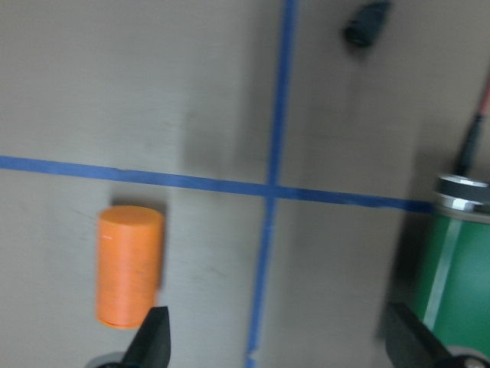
Pointing the fingers straight at the plain orange cylinder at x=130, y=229 calls for a shift of 0.094 m to the left and 0.017 m up.
The fingertips would draw even with the plain orange cylinder after a forward move of 0.089 m.
